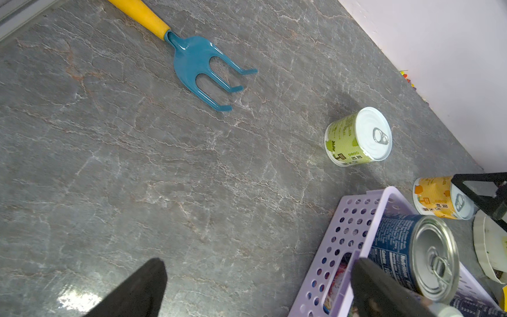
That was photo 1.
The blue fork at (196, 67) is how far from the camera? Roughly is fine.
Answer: 10 inches
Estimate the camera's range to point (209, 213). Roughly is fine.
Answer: 9 inches
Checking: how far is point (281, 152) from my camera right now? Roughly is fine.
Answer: 11 inches
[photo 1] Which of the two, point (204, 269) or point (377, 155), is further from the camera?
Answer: point (377, 155)
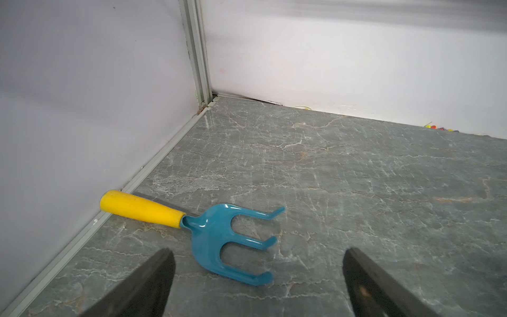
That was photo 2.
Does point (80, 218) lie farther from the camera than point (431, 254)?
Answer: yes
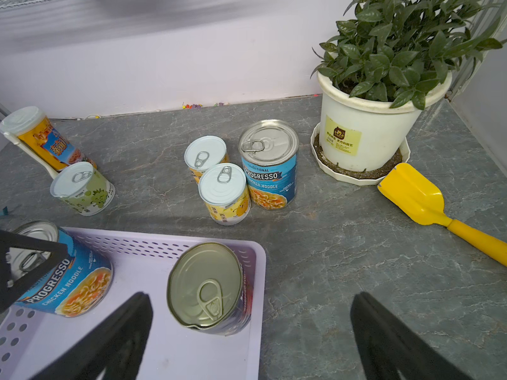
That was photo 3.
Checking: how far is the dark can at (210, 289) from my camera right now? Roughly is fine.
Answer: 8 inches
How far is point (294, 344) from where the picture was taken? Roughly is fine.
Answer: 10 inches
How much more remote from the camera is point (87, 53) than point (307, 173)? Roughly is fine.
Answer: 3 inches
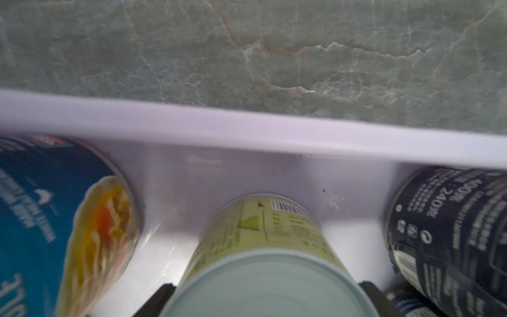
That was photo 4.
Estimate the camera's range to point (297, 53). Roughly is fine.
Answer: 5 inches
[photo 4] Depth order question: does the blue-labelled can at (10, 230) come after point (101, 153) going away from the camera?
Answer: no
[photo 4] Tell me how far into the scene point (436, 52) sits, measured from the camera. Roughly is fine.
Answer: 5 inches
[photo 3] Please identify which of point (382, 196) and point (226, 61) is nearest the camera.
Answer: point (382, 196)
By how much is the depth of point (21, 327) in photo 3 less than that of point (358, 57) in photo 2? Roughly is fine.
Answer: 4 inches
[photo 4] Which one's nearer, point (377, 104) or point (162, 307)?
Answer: point (162, 307)
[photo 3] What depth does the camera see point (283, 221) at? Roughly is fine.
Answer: 14 inches
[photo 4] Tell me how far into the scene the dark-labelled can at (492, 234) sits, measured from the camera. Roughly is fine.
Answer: 3 inches
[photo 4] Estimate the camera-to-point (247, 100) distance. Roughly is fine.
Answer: 5 inches
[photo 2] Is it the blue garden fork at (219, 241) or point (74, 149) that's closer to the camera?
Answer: the blue garden fork at (219, 241)
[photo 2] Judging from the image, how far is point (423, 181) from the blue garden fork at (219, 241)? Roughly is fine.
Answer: 12 inches
